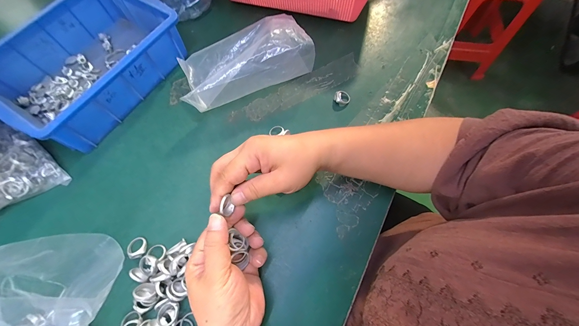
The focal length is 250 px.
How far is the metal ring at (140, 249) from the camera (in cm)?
29.5
